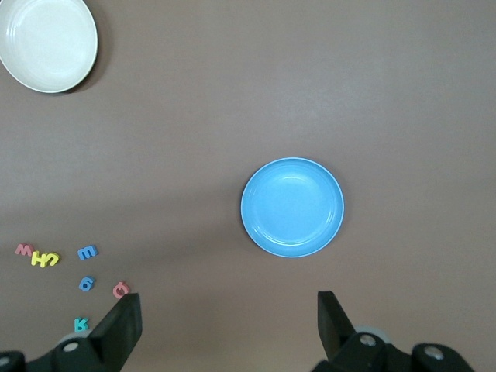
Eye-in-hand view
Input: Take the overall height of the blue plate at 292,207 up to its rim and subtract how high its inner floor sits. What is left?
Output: 19 mm
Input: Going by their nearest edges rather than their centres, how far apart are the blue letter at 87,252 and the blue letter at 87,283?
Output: 40 mm
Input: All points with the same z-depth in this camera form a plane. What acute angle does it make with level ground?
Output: 9°
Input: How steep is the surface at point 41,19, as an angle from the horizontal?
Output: 1°
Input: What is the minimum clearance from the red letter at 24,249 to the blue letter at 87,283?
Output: 118 mm
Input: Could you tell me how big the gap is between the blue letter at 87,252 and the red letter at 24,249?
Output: 100 mm
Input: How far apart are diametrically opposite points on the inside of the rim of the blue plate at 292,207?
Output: 186 mm
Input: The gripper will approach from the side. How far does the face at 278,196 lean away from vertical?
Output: 89°
